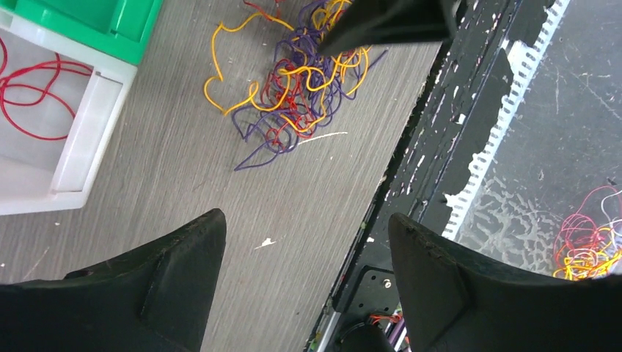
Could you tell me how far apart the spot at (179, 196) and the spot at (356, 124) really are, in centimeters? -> 19.1 cm
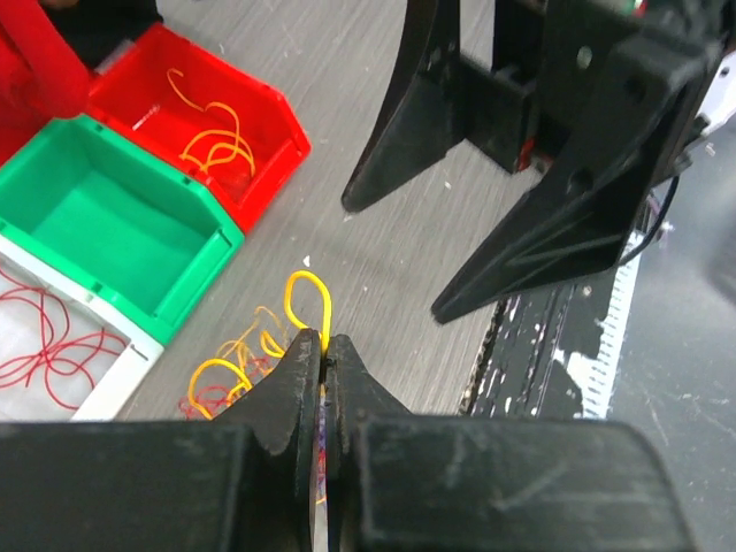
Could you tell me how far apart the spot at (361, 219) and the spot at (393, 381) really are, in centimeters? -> 16.8 cm
